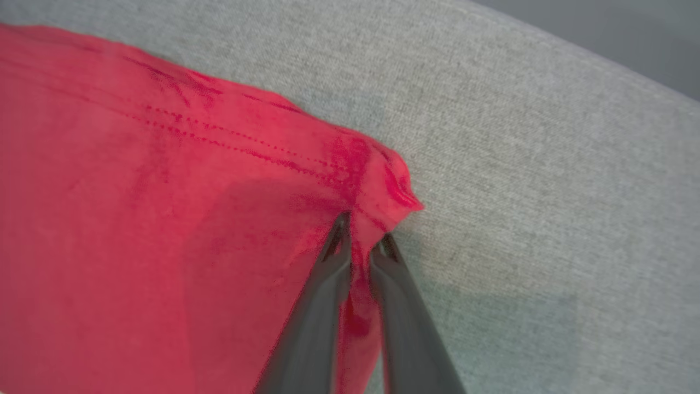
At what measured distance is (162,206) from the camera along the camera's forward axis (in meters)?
0.096

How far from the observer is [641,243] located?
0.088 m

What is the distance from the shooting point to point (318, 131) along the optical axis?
0.094 meters

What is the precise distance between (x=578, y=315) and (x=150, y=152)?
0.532ft

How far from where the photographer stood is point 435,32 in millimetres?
92

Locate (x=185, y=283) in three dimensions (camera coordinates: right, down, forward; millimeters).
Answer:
(-58, 31, 94)

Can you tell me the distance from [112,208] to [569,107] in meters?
0.168

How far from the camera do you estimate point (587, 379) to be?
3.61 inches

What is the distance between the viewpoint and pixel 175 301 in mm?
94

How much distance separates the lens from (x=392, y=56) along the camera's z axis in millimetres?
91

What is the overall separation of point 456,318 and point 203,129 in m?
0.110

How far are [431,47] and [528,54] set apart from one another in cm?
3.5

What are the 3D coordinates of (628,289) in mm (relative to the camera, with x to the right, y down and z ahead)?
(98, 33, 89)

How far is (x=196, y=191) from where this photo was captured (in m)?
0.096

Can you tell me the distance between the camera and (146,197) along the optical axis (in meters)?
0.096

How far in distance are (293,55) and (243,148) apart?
0.037 meters

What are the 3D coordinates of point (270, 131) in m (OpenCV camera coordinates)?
(-0.027, -0.023, 0.095)

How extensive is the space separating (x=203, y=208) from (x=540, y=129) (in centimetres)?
12.1
